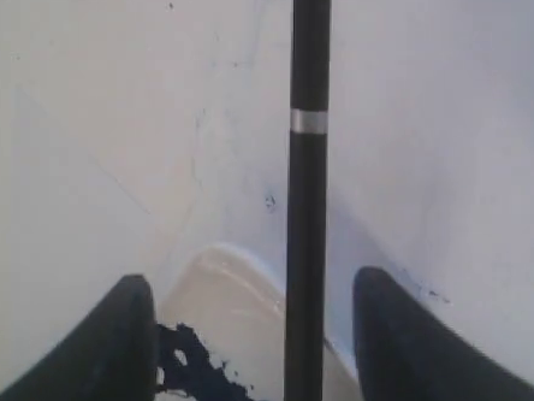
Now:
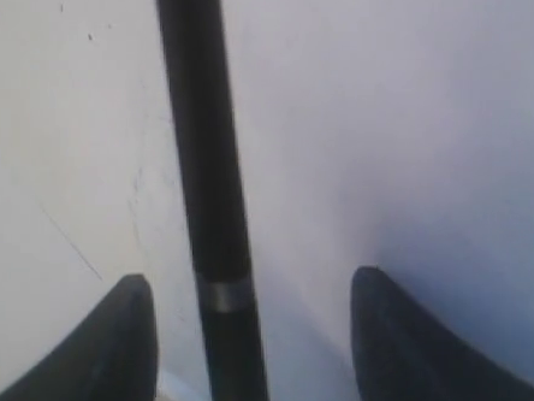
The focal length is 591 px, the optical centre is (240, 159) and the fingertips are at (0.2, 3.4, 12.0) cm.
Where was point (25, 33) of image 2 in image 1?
[103, 8]
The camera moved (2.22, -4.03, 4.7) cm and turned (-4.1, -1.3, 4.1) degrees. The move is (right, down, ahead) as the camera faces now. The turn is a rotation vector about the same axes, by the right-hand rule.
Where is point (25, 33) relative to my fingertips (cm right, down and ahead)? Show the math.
Match in image 1: (103, 8)
Lens distortion: small
With the camera's turn undone = (103, 8) rotated by (4.1, 1.3, -4.1) degrees = (102, -27)
Parallax in x = 102 - 25 = 77 px
Pixels from centre = 102 - 240 = -138 px
Depth = (focal length · move right - pixels from centre · move ahead) / parallax = (591 · 2.22 - (-138) · 4.7) / 77 = (1312.02 - (-648.6)) / 77 = 1960.62 / 77 = 25.5 cm
Right of the camera = (x - centre x) · depth / focal length = (25 - 240) · 25.5 / 591 = -9.3 cm
Down from the camera = (y - centre y) · depth / focal length = (33 - 159) · 25.5 / 591 = -5.4 cm
Offset = (right, down, depth) - fingertips = (-9.3, -5.4, 25.5) - (0.2, 3.4, 12.0) = (-9.5, -8.8, 13.5) cm
Between the fingers? no
